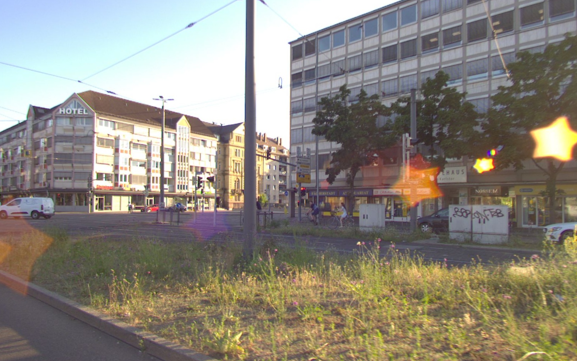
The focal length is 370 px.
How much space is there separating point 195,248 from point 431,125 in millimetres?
22539

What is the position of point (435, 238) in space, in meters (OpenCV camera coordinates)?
(6.25, 2.39, 16.19)

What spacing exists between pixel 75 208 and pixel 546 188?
6365 cm

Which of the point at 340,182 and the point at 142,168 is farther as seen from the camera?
the point at 142,168

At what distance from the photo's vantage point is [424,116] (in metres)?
29.2

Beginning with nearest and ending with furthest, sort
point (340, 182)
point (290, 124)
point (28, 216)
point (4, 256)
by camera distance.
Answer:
point (4, 256) → point (28, 216) → point (340, 182) → point (290, 124)

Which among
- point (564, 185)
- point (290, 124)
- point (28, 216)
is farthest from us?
point (290, 124)

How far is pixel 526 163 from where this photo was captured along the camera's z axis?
2835 cm

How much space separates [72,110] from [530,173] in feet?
212

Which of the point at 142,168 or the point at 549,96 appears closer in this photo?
the point at 549,96

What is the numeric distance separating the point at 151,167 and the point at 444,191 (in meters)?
55.4

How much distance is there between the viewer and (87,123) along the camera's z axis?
64904 mm

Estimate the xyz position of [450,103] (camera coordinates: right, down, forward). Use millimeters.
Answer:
(10801, -5018, 25890)

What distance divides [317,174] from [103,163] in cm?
4212

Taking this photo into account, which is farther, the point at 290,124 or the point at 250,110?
the point at 290,124

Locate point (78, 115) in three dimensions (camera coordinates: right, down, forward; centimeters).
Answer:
(-3566, -1066, 6119)

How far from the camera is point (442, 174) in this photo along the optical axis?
30.3 metres

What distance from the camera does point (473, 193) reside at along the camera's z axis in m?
31.6

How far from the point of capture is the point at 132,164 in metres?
72.7

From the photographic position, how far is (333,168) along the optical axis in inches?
1511

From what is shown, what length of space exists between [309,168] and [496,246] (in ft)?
76.7

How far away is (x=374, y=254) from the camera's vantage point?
10807 mm

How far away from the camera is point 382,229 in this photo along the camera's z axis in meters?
16.7
